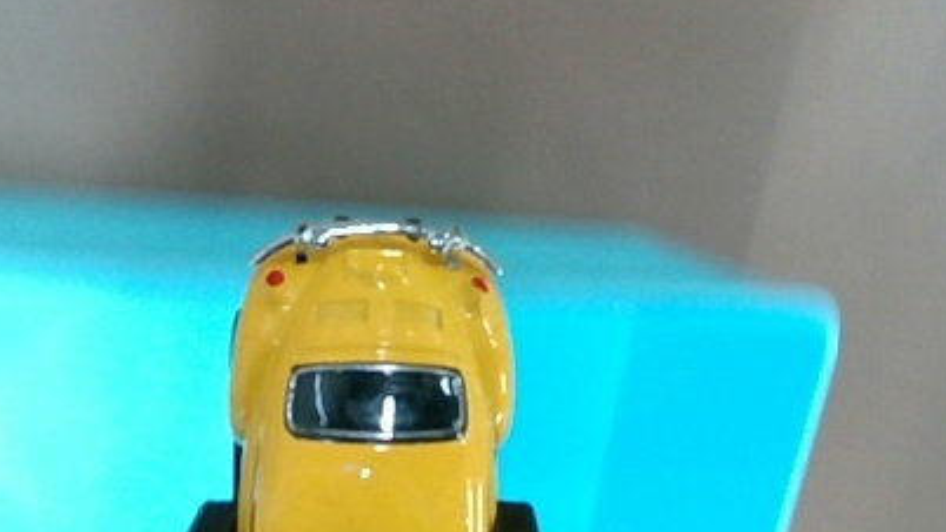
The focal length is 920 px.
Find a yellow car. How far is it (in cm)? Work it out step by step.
Pixel: (370, 351)
Opposite edges: (238, 489), (494, 496)
Size in the image = √((494 − 238)² + (496 − 489)²) = 256 px
Actual size ≈ 3.9 cm
Distance = focal length × actual size ÷ size in the image = 920 × 3.9 ÷ 256 = 14.0 cm
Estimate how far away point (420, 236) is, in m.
0.150
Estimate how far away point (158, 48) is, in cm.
29.5
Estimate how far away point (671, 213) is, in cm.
36.8
